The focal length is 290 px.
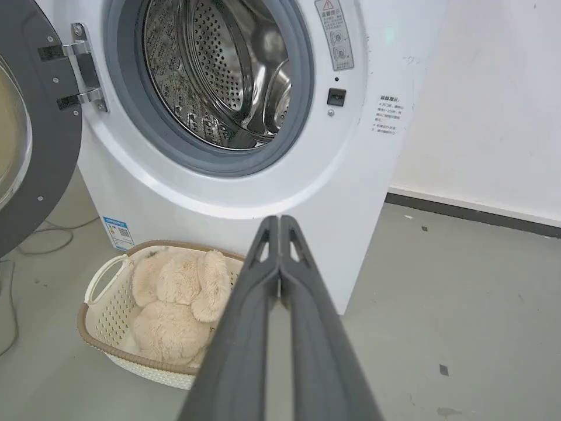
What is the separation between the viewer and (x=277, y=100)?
783mm

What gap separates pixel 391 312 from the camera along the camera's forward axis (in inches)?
26.64

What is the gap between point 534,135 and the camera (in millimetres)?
745

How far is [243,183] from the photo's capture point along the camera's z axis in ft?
1.67

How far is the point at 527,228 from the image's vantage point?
908 millimetres

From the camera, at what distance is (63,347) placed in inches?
22.17

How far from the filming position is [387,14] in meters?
0.30

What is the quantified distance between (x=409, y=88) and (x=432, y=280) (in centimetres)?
59.3

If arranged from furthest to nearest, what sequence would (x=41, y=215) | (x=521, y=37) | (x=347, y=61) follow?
(x=521, y=37) → (x=41, y=215) → (x=347, y=61)

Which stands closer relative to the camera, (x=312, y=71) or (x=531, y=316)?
(x=312, y=71)

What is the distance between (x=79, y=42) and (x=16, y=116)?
0.490ft

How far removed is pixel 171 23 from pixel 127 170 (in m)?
0.39

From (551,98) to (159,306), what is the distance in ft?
3.34

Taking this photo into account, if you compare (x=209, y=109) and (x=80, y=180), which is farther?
(x=80, y=180)

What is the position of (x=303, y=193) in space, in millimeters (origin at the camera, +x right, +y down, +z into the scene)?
(38, -28, 478)

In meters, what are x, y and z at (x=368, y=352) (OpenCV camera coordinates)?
(0.183, 0.298, 0.596)

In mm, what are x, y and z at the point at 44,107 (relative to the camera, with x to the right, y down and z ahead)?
(-358, -157, 410)

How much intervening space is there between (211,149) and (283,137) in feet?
0.57

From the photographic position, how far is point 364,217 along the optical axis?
1.501ft

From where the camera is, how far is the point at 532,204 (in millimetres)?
854

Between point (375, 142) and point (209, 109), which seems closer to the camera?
point (375, 142)

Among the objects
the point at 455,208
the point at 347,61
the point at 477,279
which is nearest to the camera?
the point at 347,61

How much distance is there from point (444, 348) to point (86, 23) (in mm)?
901
